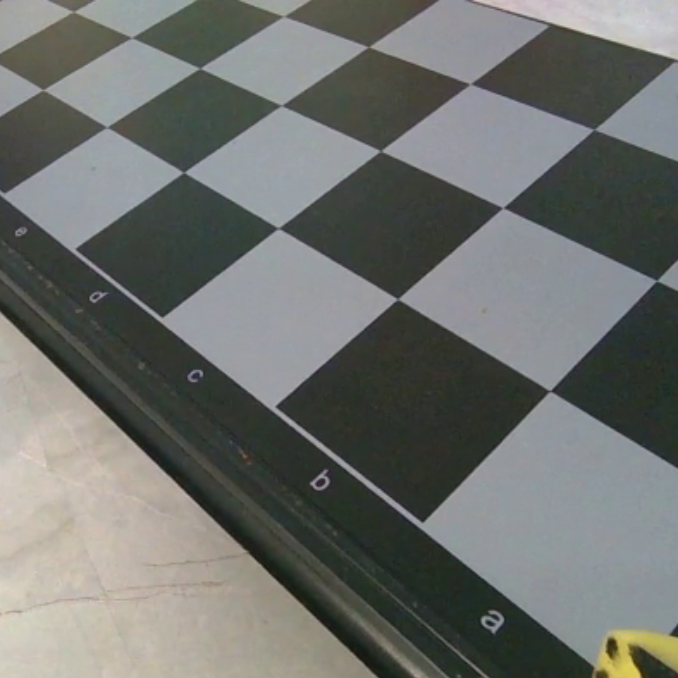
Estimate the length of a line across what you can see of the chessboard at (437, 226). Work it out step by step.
Real size ≈ 18.1 cm
Opposite edges: (188, 485), (615, 43)
Apparent size = sqrt((615 - 188)^2 + (485 - 43)^2) = 615 px
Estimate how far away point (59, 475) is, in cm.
19.3
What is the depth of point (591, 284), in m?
0.151
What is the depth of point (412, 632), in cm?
11.5
